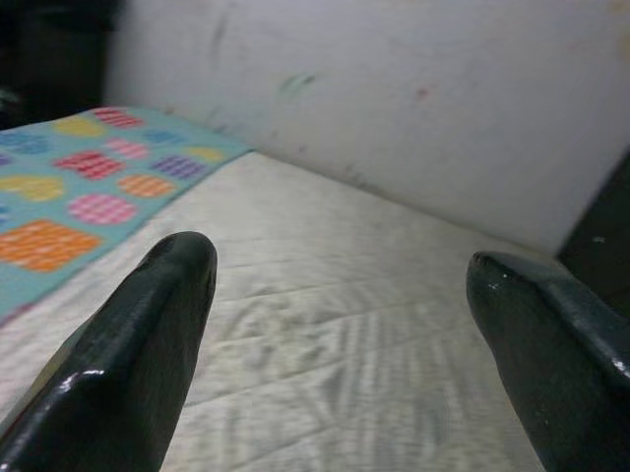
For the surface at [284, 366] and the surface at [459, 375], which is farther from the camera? Depth comparison of the surface at [284, 366] and the surface at [459, 375]: the farther is the surface at [459, 375].
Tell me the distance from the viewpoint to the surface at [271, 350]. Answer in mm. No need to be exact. From the look of it, the surface at [271, 350] is 652 mm from the camera.
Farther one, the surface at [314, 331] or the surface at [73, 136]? Of the surface at [314, 331] and the surface at [73, 136], the one with the larger depth is the surface at [73, 136].
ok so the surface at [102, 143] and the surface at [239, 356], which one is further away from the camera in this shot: Of the surface at [102, 143] and the surface at [239, 356], the camera is farther from the surface at [102, 143].
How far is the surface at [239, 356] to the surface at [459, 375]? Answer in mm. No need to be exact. Measured in 3D, the distance from the surface at [239, 356] to the surface at [459, 375] is 410 mm.
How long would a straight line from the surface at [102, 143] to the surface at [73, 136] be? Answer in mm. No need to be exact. The distance separating the surface at [102, 143] and the surface at [73, 136] is roughly 75 mm.
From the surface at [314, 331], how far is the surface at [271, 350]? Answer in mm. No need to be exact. distance from the surface at [314, 331] to the surface at [271, 350] is roughly 102 mm
